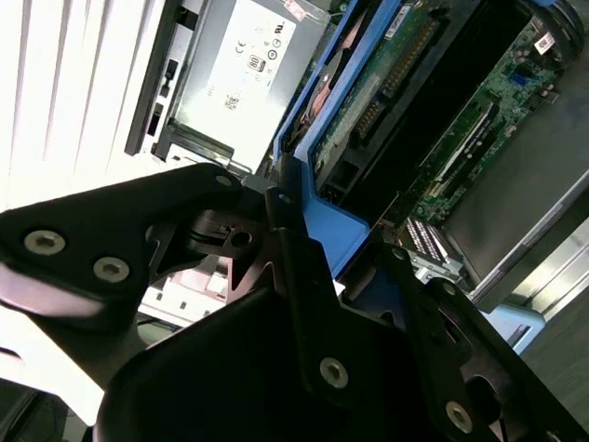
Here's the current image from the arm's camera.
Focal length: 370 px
What distance separates the carrier at [323, 215] from the camera in mm?

Somewhere near 126 millimeters.

Determine the distance from the spot at [64, 362] to the carrier at [323, 215]. Give it in mm.

My estimate is 84 millimeters.

Is the spot at [34, 258] nearer to the point the photo was taken from than the spot at [217, 277]?

Yep

Where along the depth axis is the spot at [237, 234], counting from the camera in mm?

About 109 millimeters from the camera.

What is the distance between the camera and the spot at [156, 30] in mm?

It's about 241 millimeters away.

So how far away from us is the spot at [182, 188] in this picture in mm?

Maybe 96 millimeters.

camera to the spot at [33, 126] distance pls
Give it in mm.

The depth is 453 millimeters.

The spot at [64, 362] — depth in mm?

Its depth is about 63 millimeters.

